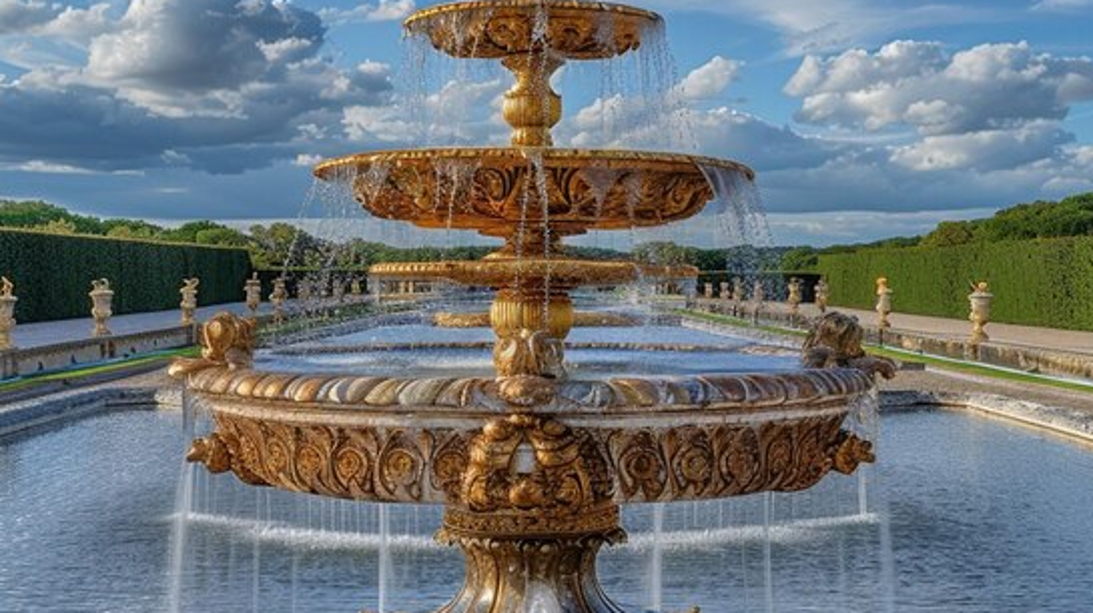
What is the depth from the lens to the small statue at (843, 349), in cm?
464.5
